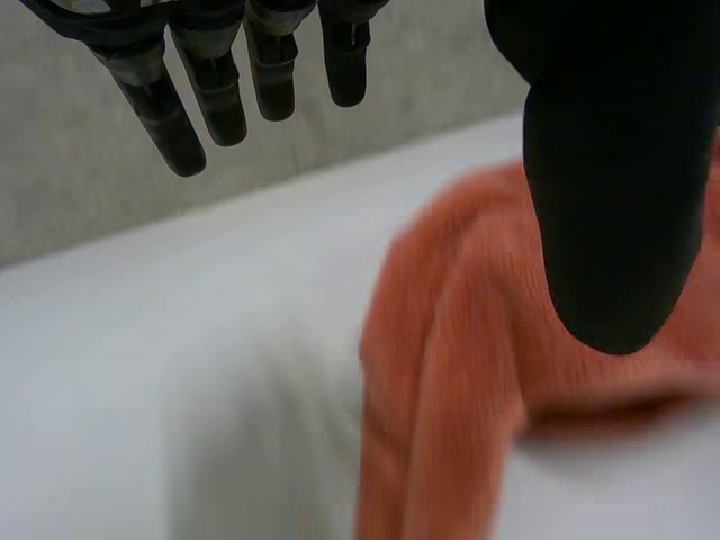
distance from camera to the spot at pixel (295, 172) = 736 millimeters
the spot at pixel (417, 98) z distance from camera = 785 millimeters
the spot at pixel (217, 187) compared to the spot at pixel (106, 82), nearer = the spot at pixel (106, 82)
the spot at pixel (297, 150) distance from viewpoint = 723 millimeters
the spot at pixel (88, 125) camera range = 591 millimeters
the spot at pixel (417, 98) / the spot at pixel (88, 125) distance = 520 millimeters
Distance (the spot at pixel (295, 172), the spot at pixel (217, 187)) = 128 millimeters
